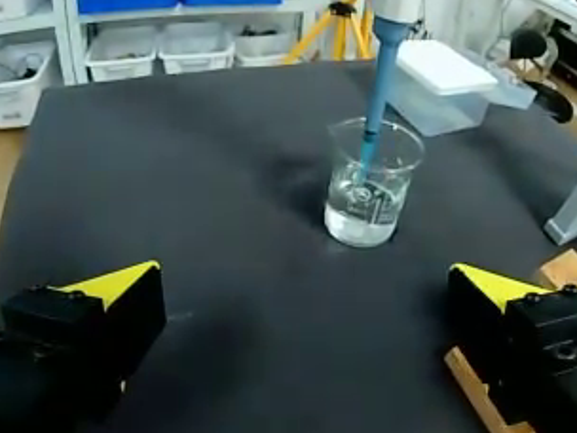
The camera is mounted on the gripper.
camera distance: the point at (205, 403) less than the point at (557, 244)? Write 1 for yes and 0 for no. 1
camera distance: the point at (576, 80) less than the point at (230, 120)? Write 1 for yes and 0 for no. 0
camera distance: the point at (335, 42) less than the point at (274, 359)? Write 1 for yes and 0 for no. 0
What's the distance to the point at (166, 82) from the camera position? 475 mm
